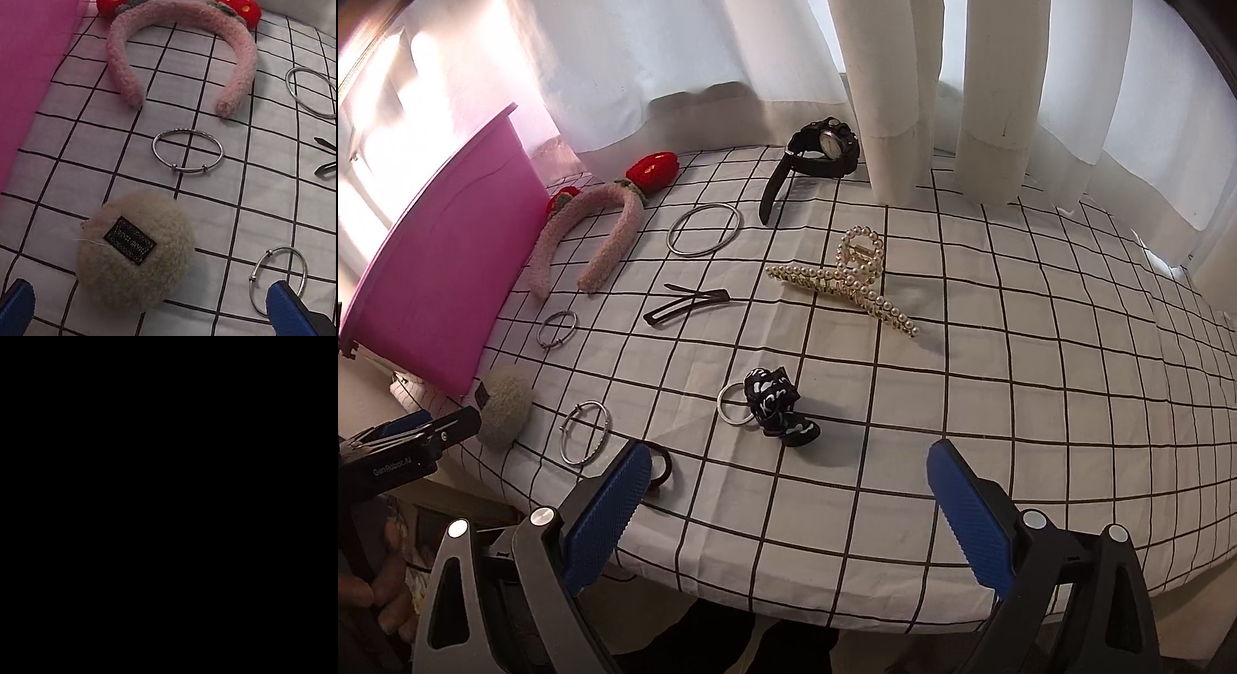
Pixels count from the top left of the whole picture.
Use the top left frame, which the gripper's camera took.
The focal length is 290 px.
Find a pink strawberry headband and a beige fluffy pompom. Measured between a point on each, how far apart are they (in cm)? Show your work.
Pink strawberry headband: at (182, 11), depth ~ 27.0 cm
Beige fluffy pompom: at (134, 257), depth ~ 15.3 cm
Gap across the image ~ 24.4 cm
Depth gap = 27.0 - 15.3 = 11.7 cm
Straight-line distance = sqrt(gap across the image**2 + depth gap**2) = sqrt(24.4**2 + 11.7**2) = 27.1 cm
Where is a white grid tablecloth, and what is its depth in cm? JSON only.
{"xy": [245, 177], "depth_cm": 21.7}
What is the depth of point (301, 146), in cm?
23.1
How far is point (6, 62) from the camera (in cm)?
15.5
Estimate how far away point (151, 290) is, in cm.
15.5
